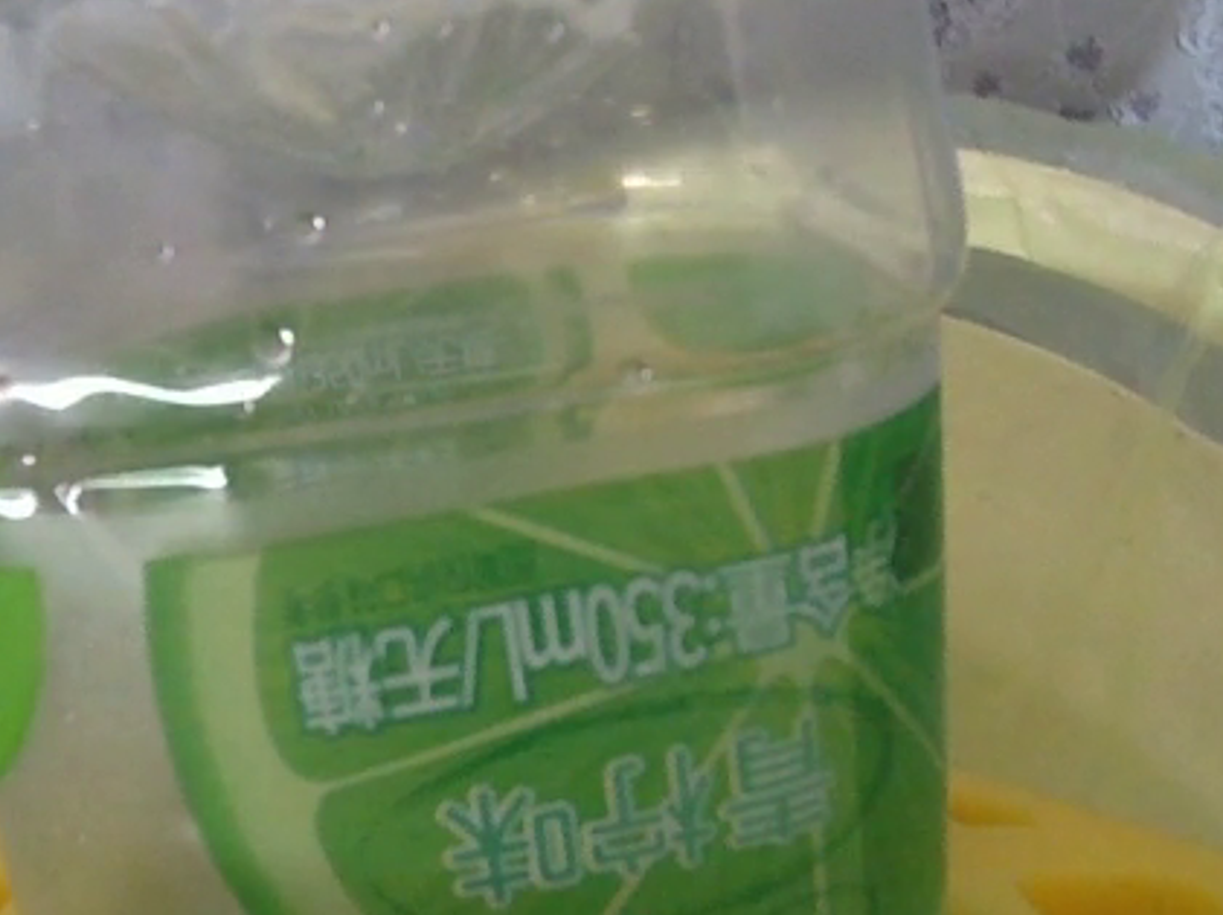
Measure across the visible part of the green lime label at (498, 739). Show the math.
True span ≈ 4.0 cm
Endpoints: (173, 743), (943, 735)
Apparent span = √((943 − 173)² + (743 − 735)²) = 770 px
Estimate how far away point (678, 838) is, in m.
0.052
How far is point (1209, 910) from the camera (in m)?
0.066
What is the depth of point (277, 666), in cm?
5.1
